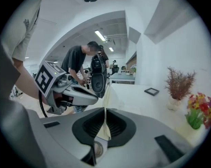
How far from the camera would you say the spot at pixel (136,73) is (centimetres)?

Around 90 cm.

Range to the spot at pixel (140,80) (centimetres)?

Depth: 65 cm.

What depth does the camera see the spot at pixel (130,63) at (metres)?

Its depth is about 2.67 m.

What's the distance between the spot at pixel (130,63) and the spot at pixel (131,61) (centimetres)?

17 cm

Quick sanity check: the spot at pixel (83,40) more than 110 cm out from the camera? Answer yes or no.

Yes

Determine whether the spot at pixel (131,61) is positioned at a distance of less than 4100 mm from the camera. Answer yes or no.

Yes

